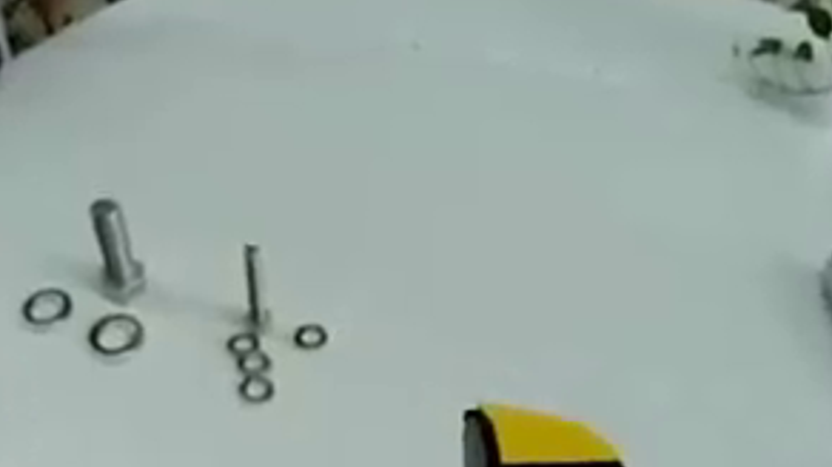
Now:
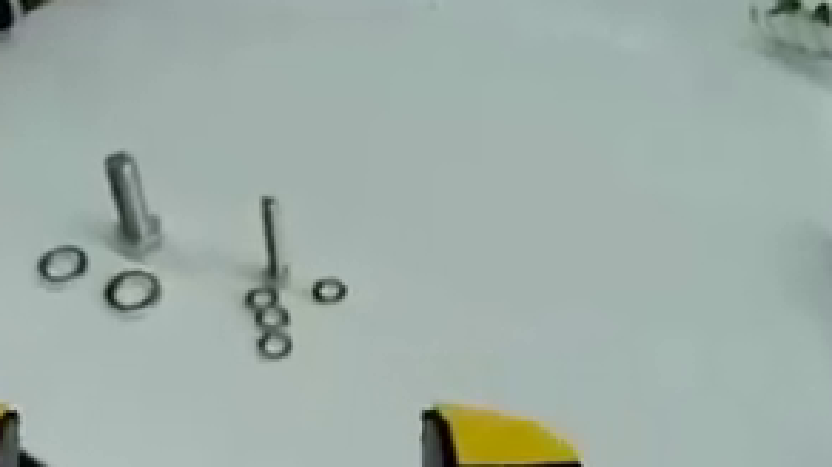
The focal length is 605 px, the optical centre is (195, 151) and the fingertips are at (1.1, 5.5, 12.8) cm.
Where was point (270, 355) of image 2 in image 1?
[251, 399]
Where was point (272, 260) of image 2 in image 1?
[253, 306]
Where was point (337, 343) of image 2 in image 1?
[319, 387]
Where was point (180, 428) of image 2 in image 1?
out of view
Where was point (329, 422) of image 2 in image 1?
[310, 464]
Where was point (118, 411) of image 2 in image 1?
[99, 451]
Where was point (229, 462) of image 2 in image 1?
out of view
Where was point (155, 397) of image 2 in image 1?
[136, 438]
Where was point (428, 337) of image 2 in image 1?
[410, 379]
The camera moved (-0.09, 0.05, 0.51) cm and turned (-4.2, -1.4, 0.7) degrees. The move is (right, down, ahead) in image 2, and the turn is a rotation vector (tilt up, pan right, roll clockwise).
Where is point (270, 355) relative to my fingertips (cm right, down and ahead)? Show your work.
In image 1: (251, 399)
Lens distortion: small
With the camera's turn undone = (251, 399) rotated by (4.2, 1.4, -0.7) degrees = (267, 348)
Disparity in y = 348 - 355 = -7 px, too small to triangulate
Estimated depth ≈ 30.7 cm
Right of the camera ≈ 4.0 cm
Down from the camera ≈ 10.9 cm
From the fingertips = (right, down, depth) - fingertips = (4.0, 10.9, 30.7) - (1.1, 5.5, 12.8) = (2.9, 5.4, 17.9) cm
If I closed now, would that point be between the fingertips? no
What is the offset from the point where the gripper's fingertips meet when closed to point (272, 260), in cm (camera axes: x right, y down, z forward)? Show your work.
In image 1: (253, 306)
Lens distortion: small
With the camera's turn undone = (253, 306) rotated by (4.2, 1.4, -0.7) degrees = (269, 259)
Disparity in x = 269 - 272 = -3 px, too small to triangulate
Estimated depth ≈ 34.4 cm
Right of the camera = (x - centre x) · depth / focal length = (272 - 195) · 34.4 / 605 = 4.4 cm
Down from the camera = (y - centre y) · depth / focal length = (260 - 151) · 34.4 / 605 = 6.2 cm
From the fingertips = (right, down, depth) - fingertips = (4.4, 6.2, 34.4) - (1.1, 5.5, 12.8) = (3.3, 0.7, 21.6) cm
If I closed now, would that point be between the fingertips? no
